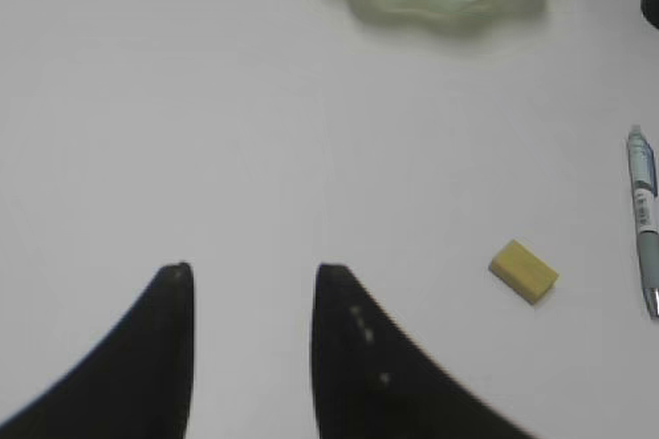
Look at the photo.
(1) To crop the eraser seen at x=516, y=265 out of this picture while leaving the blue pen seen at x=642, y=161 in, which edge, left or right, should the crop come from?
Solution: left
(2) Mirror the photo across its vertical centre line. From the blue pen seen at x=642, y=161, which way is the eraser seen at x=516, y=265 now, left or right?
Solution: right
